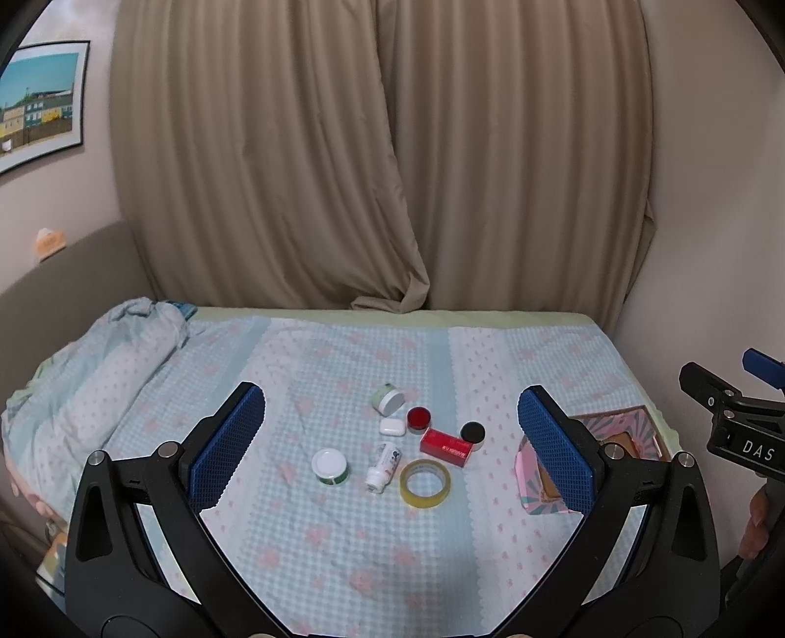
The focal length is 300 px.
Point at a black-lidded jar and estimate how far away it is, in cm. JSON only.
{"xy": [472, 433], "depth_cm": 56.6}
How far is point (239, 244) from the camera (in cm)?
98.0
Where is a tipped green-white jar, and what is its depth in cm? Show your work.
Pixel: (388, 397)
Edge pixels: (376, 411), (398, 389)
Size in pixels = sqrt((398 - 376)^2 + (411 - 389)^2) = 31 px
True size: about 6.9 cm
Depth = focal length * true size / size in pixels = 300 * 6.9 / 31 = 66.8 cm
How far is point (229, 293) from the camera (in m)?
1.11
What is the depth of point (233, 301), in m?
1.12
